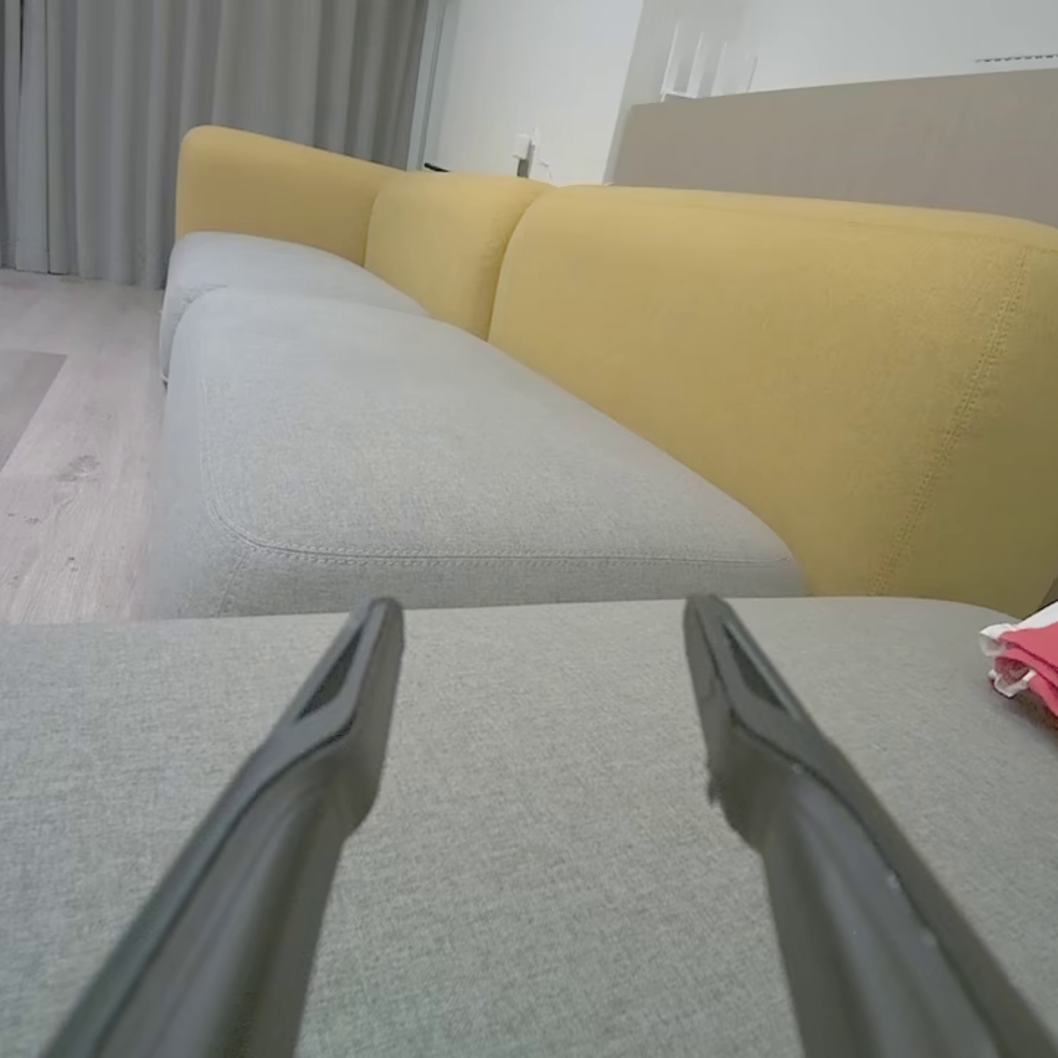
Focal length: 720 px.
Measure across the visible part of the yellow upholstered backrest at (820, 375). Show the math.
Actual size ~ 41.6 cm
Endpoints: (802, 564), (838, 203)
Apparent size = sqrt((838 - 802)**2 + (564 - 203)**2) = 363 px
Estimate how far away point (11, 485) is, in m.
1.151
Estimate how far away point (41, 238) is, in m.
2.763
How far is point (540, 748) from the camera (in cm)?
26.5
